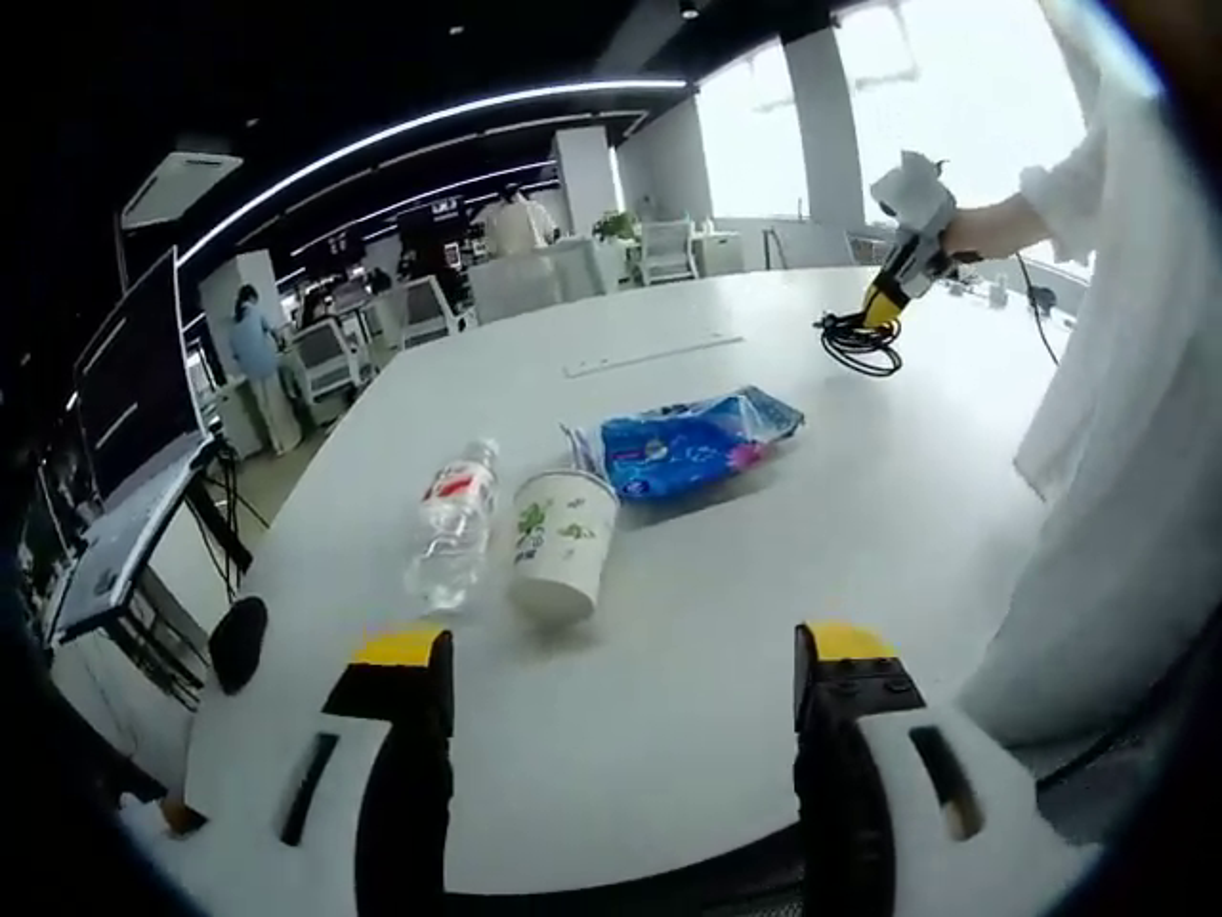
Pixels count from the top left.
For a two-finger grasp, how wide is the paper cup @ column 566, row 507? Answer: 4.9 centimetres
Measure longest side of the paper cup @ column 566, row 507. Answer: 8.5 centimetres
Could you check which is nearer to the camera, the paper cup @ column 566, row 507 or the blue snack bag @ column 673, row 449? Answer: the paper cup
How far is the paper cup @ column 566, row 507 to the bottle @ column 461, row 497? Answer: 8.4 centimetres
